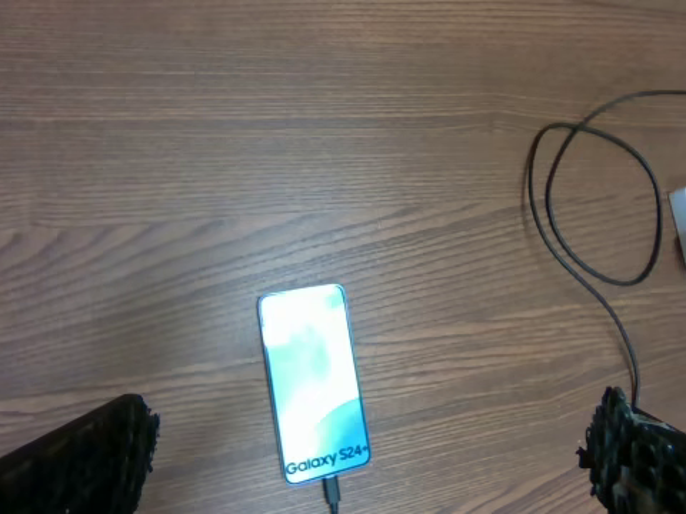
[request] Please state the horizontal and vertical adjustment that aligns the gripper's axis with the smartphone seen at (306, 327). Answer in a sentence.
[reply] Move the gripper 6.2 cm to the left and 16.0 cm down.
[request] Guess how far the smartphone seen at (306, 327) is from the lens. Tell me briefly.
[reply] Approximately 40.4 cm.
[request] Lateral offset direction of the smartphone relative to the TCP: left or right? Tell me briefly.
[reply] left
